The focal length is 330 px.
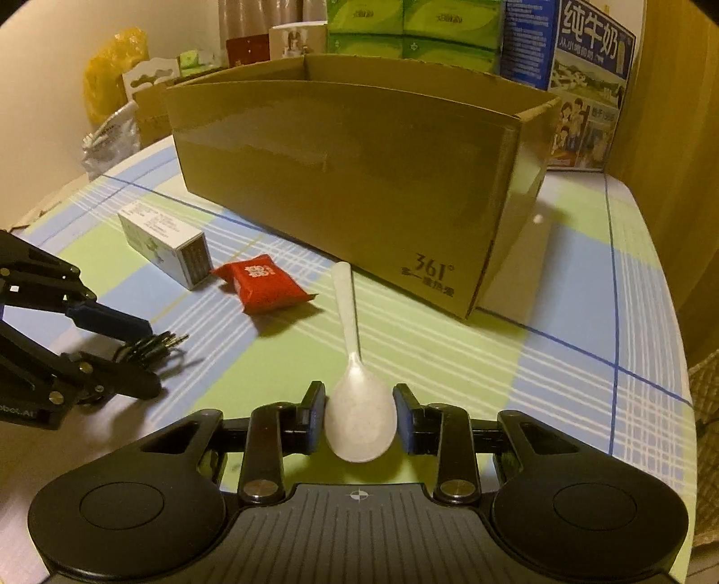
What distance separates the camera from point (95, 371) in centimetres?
12.6

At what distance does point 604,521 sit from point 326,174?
215 mm

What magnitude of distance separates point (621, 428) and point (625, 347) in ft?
0.24

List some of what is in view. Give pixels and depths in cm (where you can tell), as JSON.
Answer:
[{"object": "white spoon", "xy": [348, 310], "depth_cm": 21.9}, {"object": "cardboard box", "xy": [351, 180], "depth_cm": 19.4}, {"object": "cable", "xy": [153, 348]}]

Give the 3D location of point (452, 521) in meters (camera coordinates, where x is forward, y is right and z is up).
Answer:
(0.047, 0.016, -0.035)

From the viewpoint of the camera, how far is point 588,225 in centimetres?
31.2

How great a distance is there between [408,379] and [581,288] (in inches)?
7.05

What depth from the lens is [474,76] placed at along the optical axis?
0.27m

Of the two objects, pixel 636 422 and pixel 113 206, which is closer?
pixel 636 422

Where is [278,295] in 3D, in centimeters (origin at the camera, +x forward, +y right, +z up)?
(20.3, -4.9, 1.0)

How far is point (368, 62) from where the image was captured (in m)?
0.33

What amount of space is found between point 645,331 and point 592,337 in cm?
6.9

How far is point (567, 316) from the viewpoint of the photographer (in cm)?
21.7

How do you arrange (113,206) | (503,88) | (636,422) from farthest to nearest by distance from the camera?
(113,206), (503,88), (636,422)

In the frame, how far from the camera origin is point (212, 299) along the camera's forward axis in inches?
8.82

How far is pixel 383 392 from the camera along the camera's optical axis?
146 mm

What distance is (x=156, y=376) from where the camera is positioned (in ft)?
0.55

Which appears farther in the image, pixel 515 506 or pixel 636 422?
pixel 636 422
